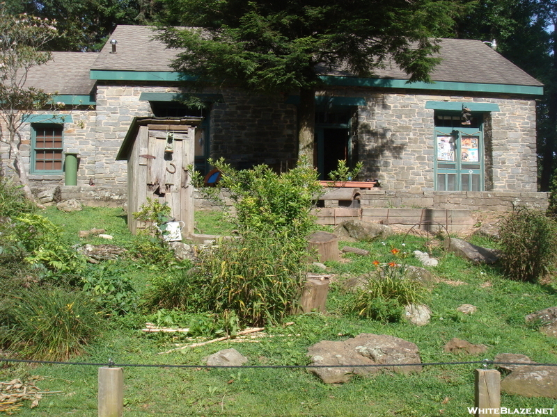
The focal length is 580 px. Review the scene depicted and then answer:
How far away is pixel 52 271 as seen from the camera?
6.29m

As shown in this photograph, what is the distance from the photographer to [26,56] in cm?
1349

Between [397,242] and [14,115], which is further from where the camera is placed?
[14,115]

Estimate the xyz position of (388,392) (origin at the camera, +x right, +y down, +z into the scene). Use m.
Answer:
(0.92, 1.55, 4.85)

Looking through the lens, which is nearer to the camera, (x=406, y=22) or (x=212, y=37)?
(x=406, y=22)

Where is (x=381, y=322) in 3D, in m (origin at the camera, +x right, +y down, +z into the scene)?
(1.15, 1.28, 6.46)

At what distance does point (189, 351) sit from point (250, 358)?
0.62 m

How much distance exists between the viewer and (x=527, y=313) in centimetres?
708

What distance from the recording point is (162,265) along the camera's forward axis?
22.9ft

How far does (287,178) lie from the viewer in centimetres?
732

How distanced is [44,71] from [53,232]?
14055 millimetres

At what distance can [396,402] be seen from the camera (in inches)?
185

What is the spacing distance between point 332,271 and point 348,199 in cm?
411

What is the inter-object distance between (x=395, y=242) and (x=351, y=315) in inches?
164

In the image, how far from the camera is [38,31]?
46.4 feet

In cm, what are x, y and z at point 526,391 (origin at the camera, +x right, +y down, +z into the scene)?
(206, 153, 479)

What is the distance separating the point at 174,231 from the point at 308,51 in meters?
6.18

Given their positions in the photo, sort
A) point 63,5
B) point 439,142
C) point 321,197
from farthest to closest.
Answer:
point 63,5, point 439,142, point 321,197

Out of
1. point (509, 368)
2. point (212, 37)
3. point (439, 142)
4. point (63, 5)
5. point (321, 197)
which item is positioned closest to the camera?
point (509, 368)

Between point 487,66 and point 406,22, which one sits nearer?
point 406,22

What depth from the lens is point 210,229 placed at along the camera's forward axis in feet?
36.2

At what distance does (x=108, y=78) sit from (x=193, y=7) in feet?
13.3

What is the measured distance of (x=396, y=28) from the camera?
42.2 ft
